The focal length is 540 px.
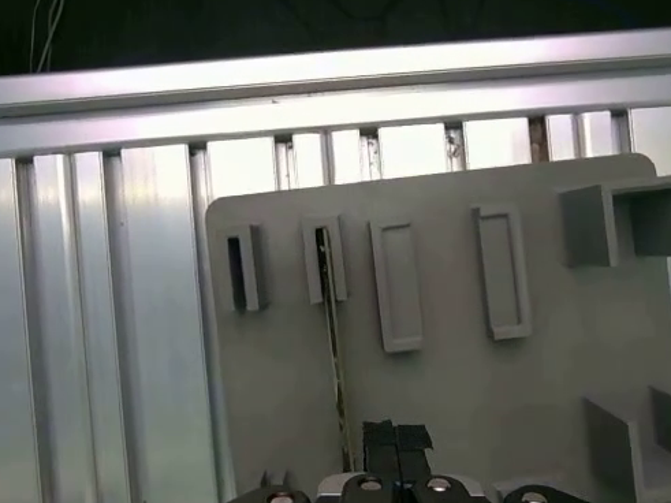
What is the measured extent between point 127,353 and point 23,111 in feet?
0.404

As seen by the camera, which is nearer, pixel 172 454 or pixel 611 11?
pixel 172 454

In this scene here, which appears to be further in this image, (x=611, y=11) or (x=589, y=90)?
(x=611, y=11)

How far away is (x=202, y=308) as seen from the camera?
25.3cm

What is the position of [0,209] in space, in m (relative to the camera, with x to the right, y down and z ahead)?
(-0.154, -0.019, 0.252)

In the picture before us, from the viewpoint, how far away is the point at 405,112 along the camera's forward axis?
0.822 ft

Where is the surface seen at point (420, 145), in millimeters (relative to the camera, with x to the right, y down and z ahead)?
(40, -49, 250)

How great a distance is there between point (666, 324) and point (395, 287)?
0.418 feet

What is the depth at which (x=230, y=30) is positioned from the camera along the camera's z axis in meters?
1.072

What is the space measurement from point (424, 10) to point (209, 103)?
947 mm

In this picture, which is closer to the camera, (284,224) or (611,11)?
(284,224)

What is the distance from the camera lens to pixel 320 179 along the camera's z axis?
0.824ft

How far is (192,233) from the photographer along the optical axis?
9.94 inches

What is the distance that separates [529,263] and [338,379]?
0.101 meters

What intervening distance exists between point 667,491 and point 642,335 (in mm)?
67

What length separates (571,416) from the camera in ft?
0.796

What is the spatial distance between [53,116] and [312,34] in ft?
2.948

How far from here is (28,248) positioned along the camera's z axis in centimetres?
25.5

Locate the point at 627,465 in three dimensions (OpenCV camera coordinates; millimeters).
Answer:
(115, 84, 209)

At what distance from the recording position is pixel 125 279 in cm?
25.5

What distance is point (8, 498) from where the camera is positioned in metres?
0.254
